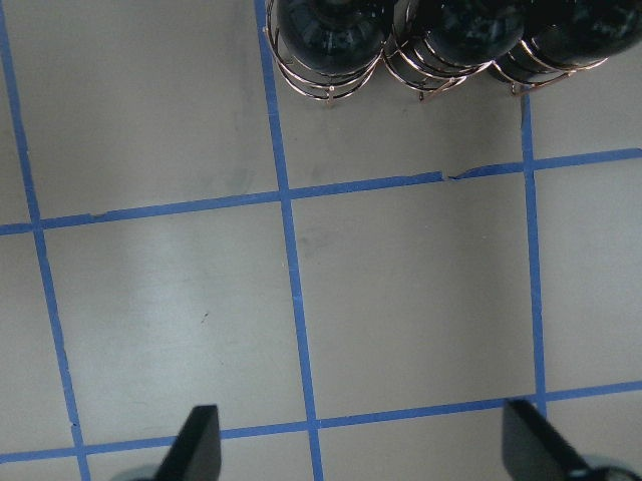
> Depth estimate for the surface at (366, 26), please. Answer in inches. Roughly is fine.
10 inches.
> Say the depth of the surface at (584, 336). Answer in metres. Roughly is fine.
0.47 metres.
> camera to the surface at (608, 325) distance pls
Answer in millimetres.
470 millimetres.
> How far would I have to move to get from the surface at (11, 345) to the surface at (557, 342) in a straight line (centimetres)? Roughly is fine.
55 centimetres.
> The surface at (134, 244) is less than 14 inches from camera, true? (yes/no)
No.
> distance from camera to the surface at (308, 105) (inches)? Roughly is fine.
17 inches.
